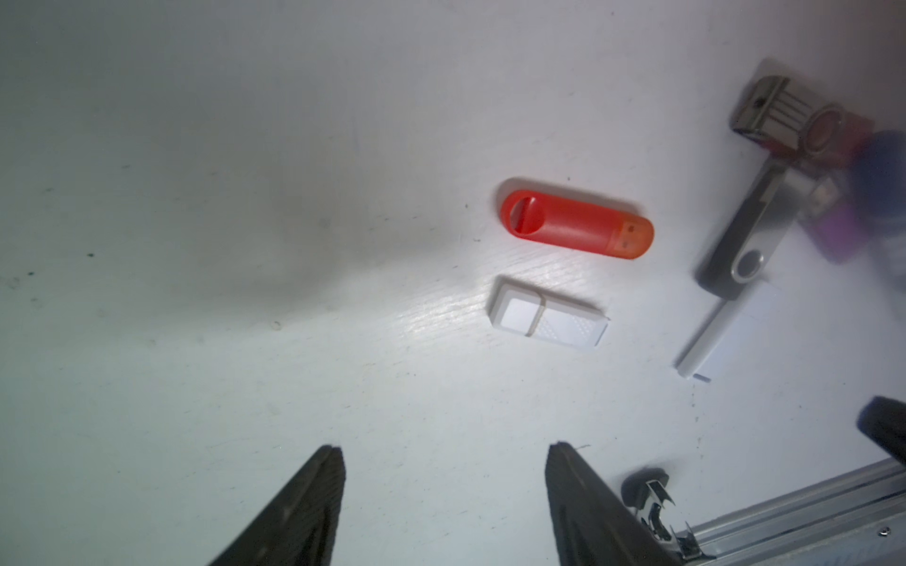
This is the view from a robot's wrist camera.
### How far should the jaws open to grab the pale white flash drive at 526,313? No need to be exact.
About 18 millimetres.

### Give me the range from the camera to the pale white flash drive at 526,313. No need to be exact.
About 133 millimetres.

